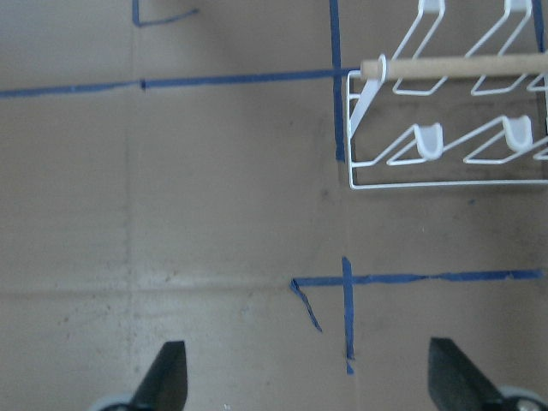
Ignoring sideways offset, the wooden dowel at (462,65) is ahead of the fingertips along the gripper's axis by 0.145 m.
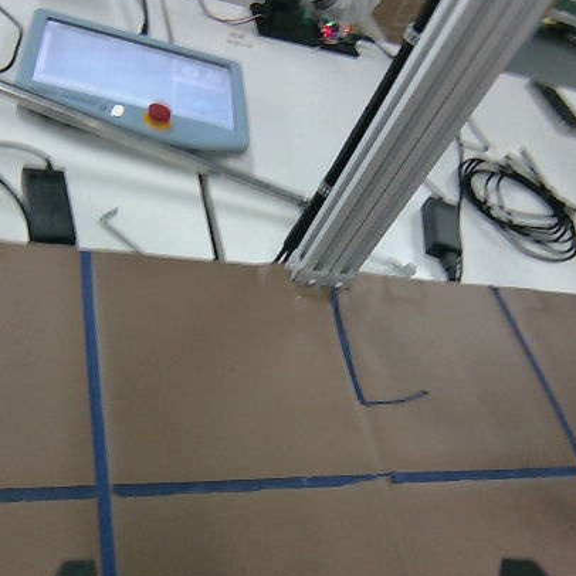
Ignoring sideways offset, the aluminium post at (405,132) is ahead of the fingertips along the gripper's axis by 0.384 m.
